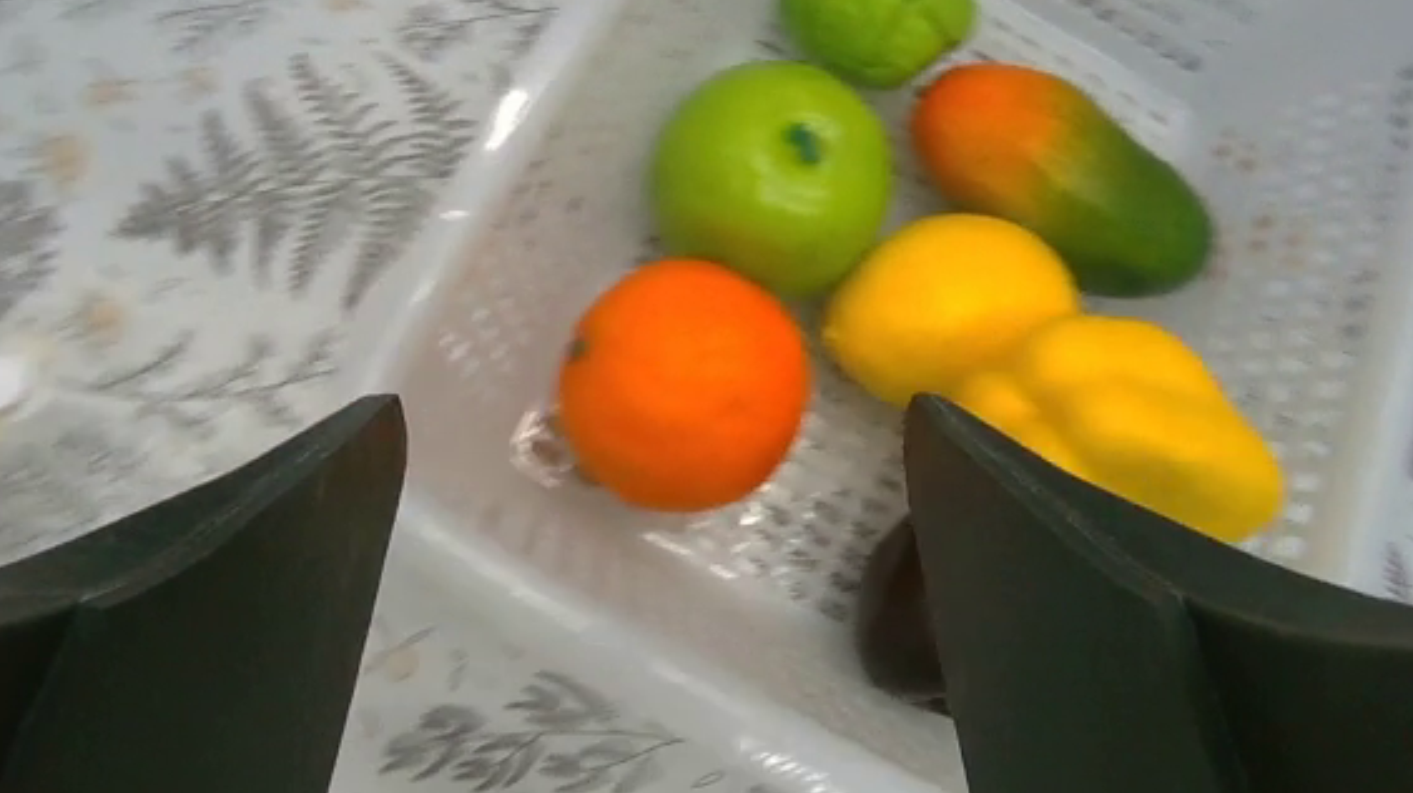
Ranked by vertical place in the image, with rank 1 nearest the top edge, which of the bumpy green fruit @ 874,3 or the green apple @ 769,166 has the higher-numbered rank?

The green apple

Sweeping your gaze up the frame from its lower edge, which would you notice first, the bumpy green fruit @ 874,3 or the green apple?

The green apple

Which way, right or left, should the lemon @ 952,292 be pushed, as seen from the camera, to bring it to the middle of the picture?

Left

